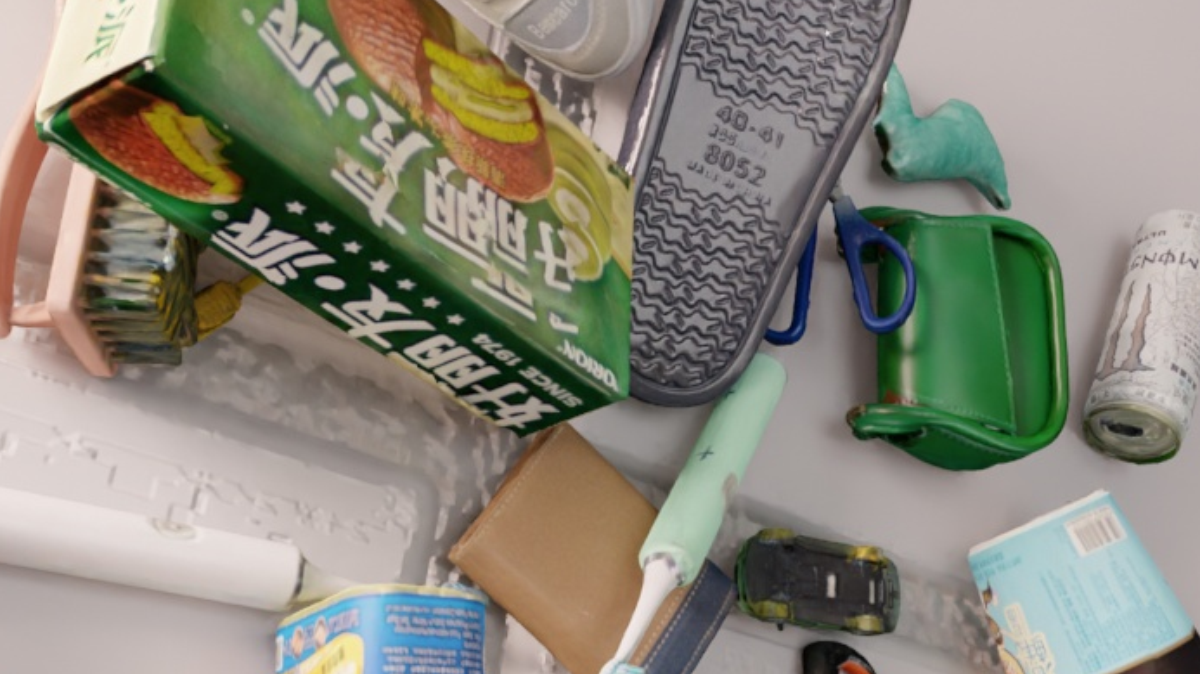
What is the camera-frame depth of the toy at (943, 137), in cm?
85.4
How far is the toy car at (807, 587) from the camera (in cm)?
74.3
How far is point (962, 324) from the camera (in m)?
0.775
